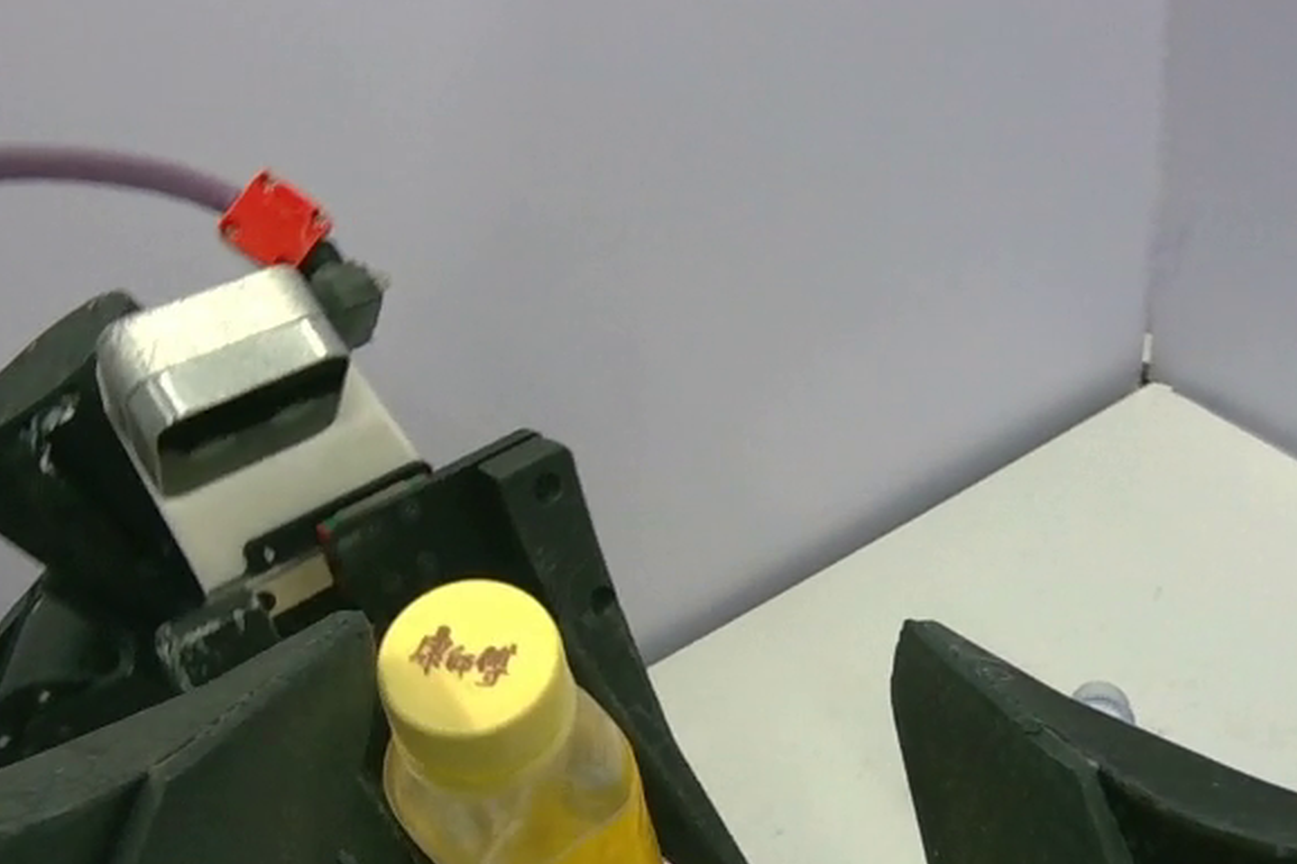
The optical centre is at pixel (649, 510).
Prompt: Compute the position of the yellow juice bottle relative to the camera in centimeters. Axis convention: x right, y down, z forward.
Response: (-2.2, 4.7, 16.1)

